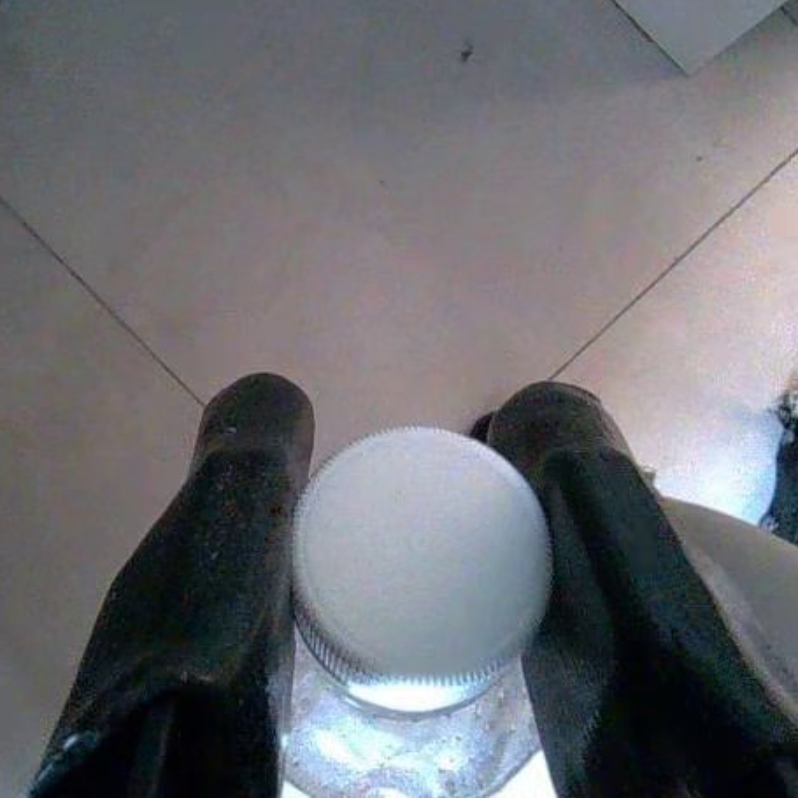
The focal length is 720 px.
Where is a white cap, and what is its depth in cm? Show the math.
Pixel: (421, 534)
Edges: (421, 428), (421, 711)
Size in pixels = 711 − 428 = 283 px
True size ≈ 2.9 cm
Depth = focal length × true size ÷ size in pixels = 720 × 2.9 ÷ 283 = 7.4 cm
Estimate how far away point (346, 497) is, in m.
0.076
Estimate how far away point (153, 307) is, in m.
0.660
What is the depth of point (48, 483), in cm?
69.9
